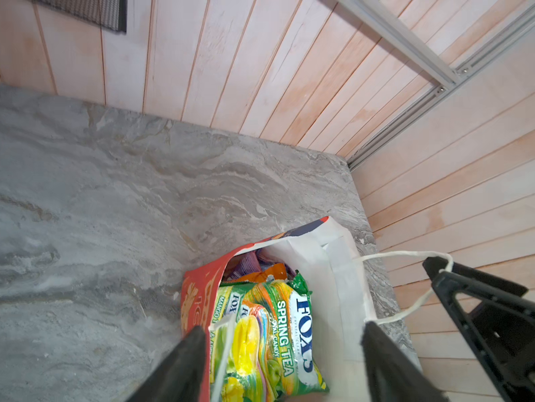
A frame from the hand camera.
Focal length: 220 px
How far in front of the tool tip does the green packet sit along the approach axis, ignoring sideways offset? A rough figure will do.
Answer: 3 in.
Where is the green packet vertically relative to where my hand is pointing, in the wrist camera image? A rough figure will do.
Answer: Down: 7 in.
